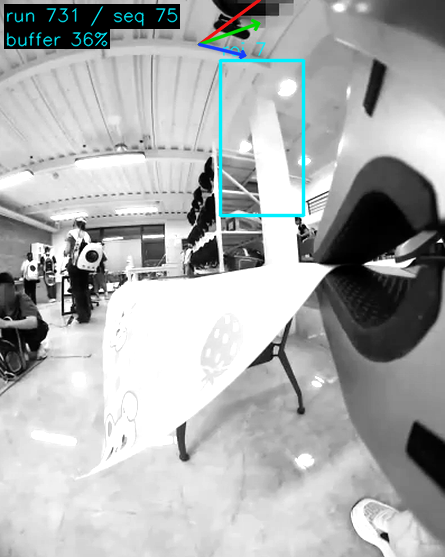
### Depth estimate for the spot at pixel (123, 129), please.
It's about 5.5 feet away.

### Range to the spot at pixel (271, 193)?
Close to 4.6 feet.

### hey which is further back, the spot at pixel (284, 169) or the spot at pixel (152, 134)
The spot at pixel (152, 134) is farther.

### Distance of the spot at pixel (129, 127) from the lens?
The spot at pixel (129, 127) sits about 5.5 feet away.

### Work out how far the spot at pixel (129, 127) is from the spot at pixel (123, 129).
~0.3 feet

